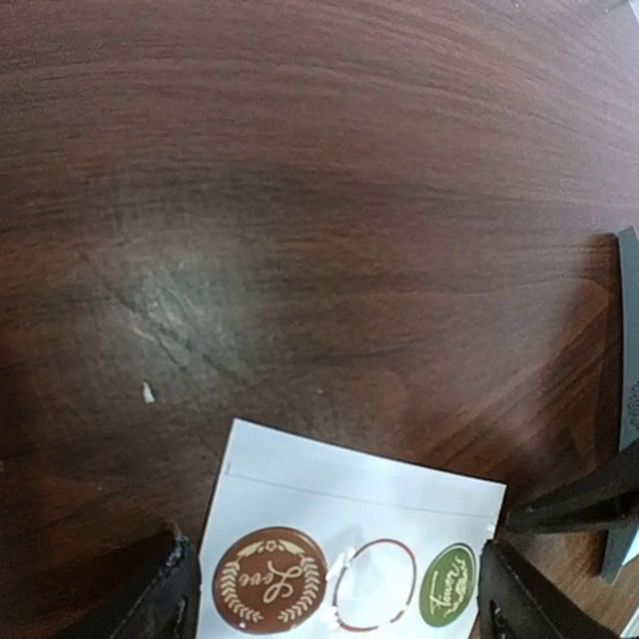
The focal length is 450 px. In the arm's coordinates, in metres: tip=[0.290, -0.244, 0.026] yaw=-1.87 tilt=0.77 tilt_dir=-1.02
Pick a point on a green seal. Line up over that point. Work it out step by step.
Green seal: pixel (447, 586)
Spot straight below the gripper: (293, 538)
Gap right in the image ≈ 0.063 m
Gap up in the image ≈ -0.033 m
Image right, in the arm's axes = (cos(yaw), sin(yaw)) = (cos(-1.87), sin(-1.87)) = (-0.295, -0.956)
Image up, in the arm's axes = (-sin(yaw), cos(yaw)) = (0.956, -0.295)
Move = gap right × image right + gap up × image up = 0.063 × (-0.295, -0.956) + (-0.033) × (0.956, -0.295) = (-0.050, -0.050) m
Goal = tip + move = (0.290, -0.244) + (-0.050, -0.050) = (0.240, -0.294) m
Length of the move = √((-0.050)² + (-0.050)²) = 0.071 m
Already lined up (within 0.02 m)? 0.071 ≥ 0.02, so no
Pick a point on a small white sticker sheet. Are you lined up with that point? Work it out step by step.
Small white sticker sheet: pixel (332, 539)
Spot straight below the gripper: (293, 538)
Gap right in the image ≈ 0.012 m
Gap up in the image ≈ -0.002 m
Image right, in the arm's axes = (cos(yaw), sin(yaw)) = (cos(-1.87), sin(-1.87)) = (-0.295, -0.956)
Image up, in the arm's axes = (-sin(yaw), cos(yaw)) = (0.956, -0.295)
Move = gap right × image right + gap up × image up = 0.012 × (-0.295, -0.956) + (-0.002) × (0.956, -0.295) = (-0.005, -0.011) m
Goal = tip + move = (0.290, -0.244) + (-0.005, -0.011) = (0.285, -0.255) m
Length of the move = √((-0.005)² + (-0.011)²) = 0.012 m
Lined up (within 0.02 m)? 0.012 < 0.02, so yes
